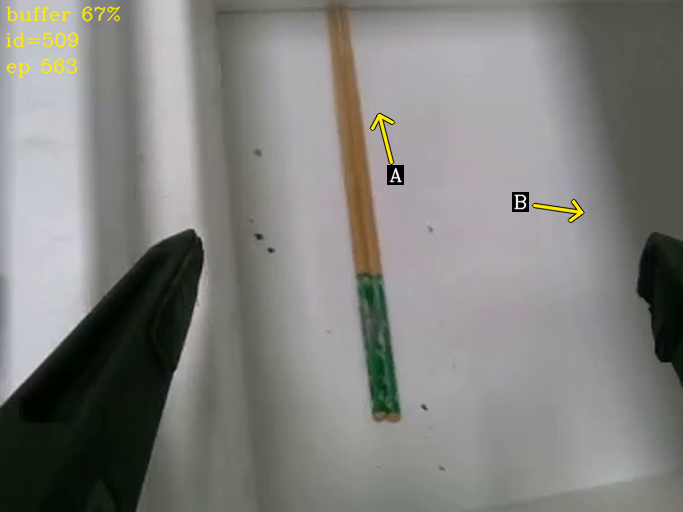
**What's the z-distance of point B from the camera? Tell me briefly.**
It's about 27cm away.

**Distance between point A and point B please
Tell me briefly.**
It comes to 11cm.

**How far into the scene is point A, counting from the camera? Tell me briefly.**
Point A sits about 28cm away.

